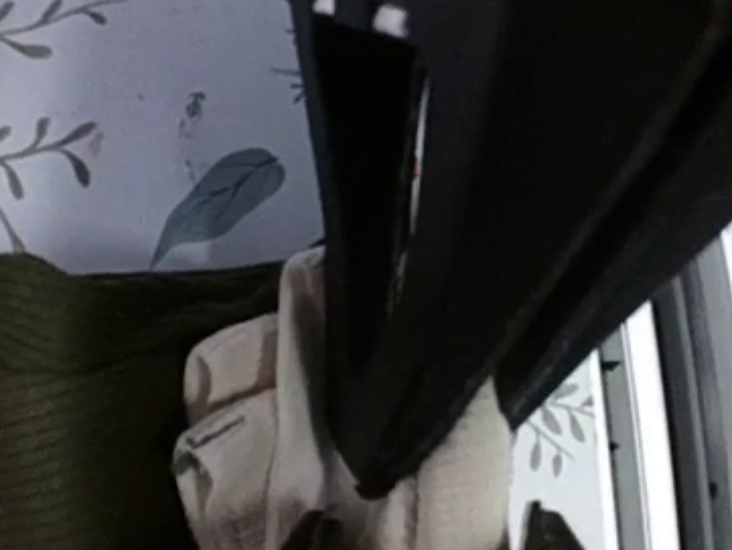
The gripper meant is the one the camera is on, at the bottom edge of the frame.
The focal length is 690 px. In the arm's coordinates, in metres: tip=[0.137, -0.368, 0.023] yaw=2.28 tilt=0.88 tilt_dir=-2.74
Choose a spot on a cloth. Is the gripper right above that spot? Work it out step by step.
Cloth: pixel (258, 463)
Where the gripper would land: (433, 540)
Offset right in the image ≈ -0.025 m
Offset up in the image ≈ 0.011 m
Image right, in the arm's axes = (cos(yaw), sin(yaw)) = (cos(2.28), sin(2.28)) = (-0.651, 0.759)
Image up, in the arm's axes = (-sin(yaw), cos(yaw)) = (-0.759, -0.651)
Move = offset right × image right + offset up × image up = -0.025 × (-0.651, 0.759) + 0.011 × (-0.759, -0.651) = (0.008, -0.026) m
Goal = tip + move = (0.137, -0.368) + (0.008, -0.026) = (0.145, -0.394) m
Distance to move = √(0.008² + (-0.026)²) = 0.027 m
Lined up (within 0.02 m)? 0.027 ≥ 0.02, so no
